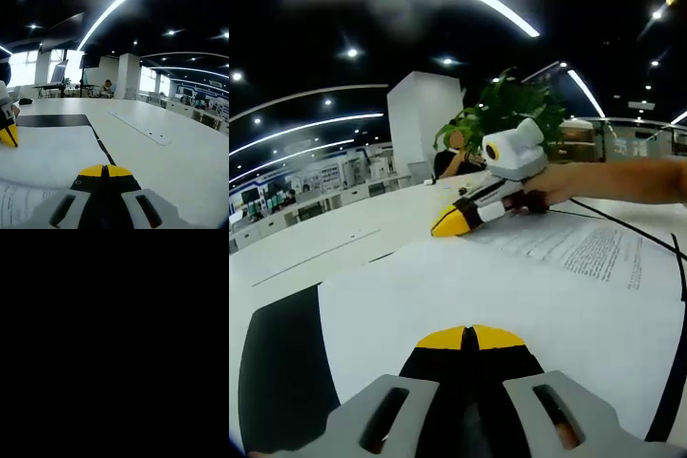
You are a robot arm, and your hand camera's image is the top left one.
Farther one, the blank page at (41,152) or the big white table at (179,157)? The big white table
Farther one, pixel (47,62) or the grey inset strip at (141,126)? Pixel (47,62)
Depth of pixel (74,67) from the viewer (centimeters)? 388.7 centimeters
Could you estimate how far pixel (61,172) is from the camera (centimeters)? 10.4 centimeters
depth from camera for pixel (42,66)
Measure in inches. 127.8 inches
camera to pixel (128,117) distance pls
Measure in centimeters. 40.7 centimeters
